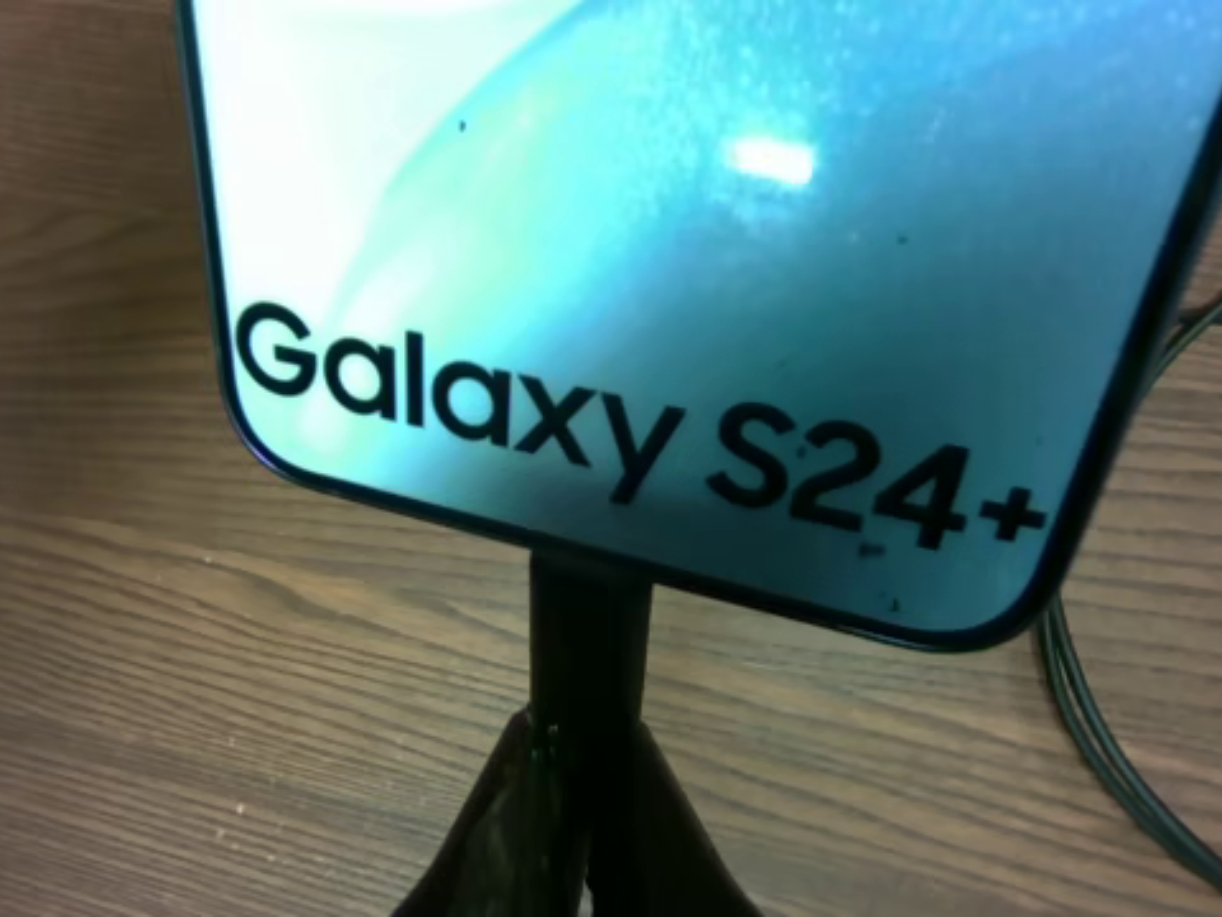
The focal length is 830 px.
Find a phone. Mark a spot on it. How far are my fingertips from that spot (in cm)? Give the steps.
Where the fingertips would meet: pixel (599, 759), depth ≈ 9.5 cm
Phone: pixel (701, 271), depth ≈ 5.9 cm
Forward = object depth − fingertip depth = 5.9 − 9.5 = -3.6 cm
Right of the fingertips ≈ 0.7 cm
Down from the fingertips ≈ -4.8 cm
Straight-line distance = √(forward² + right² + down²) = √((-3.6)² + 0.7² + (-4.8)²) = 6.0 cm
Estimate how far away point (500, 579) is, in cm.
29.0
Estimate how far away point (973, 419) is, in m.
0.059
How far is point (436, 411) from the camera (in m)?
0.069
